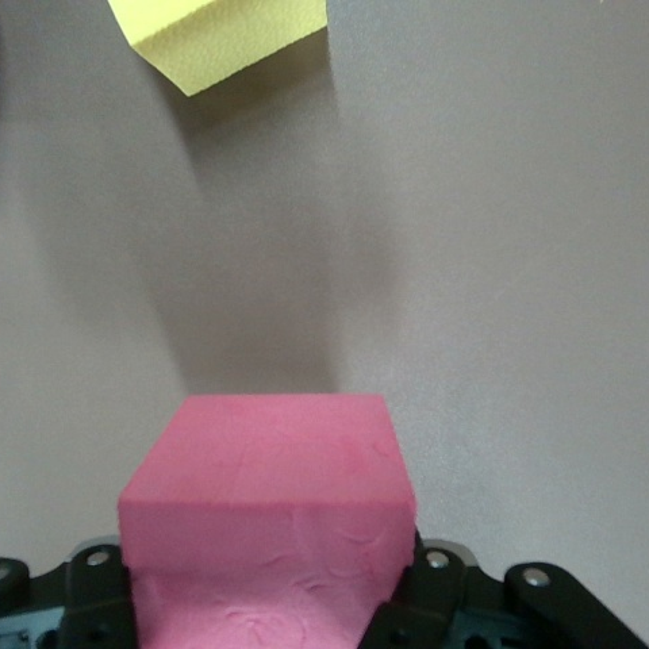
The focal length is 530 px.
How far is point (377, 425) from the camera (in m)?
0.147
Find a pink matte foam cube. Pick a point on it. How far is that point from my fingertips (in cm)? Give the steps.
Where the fingertips would meet: at (280, 528), depth: about 16.4 cm
Pink matte foam cube: at (265, 513), depth: about 10.6 cm
Forward = object depth - fingertip depth = 10.6 - 16.4 = -5.8 cm
Right of the fingertips: about 0.1 cm
Down from the fingertips: about -2.5 cm
Straight-line distance = sqrt(forward^2 + right^2 + down^2) = sqrt((-5.8)^2 + 0.1^2 + (-2.5)^2) = 6.3 cm
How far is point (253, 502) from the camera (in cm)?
10.6
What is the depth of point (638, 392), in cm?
21.9
